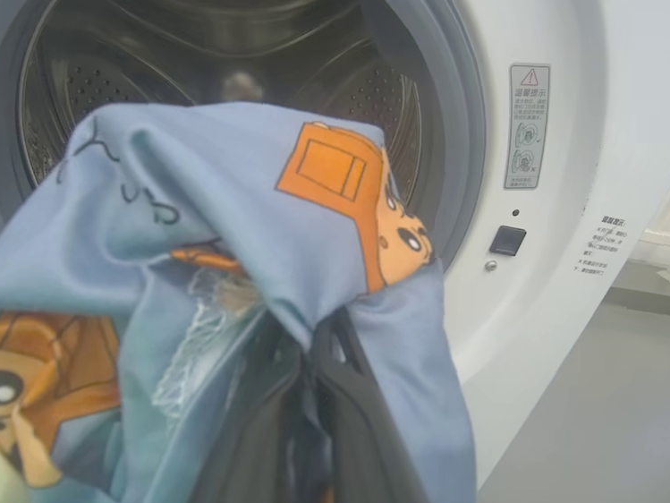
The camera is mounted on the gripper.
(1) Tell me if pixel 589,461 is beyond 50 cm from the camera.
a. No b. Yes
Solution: b
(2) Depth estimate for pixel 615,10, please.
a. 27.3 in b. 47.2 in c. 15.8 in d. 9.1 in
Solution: d
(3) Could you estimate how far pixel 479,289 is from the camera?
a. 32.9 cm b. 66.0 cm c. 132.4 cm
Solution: a
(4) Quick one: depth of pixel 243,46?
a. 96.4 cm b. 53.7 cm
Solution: b
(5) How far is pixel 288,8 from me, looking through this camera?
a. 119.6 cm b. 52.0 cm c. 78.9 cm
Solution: b
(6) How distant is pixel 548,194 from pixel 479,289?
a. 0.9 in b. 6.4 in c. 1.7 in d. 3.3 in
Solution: d
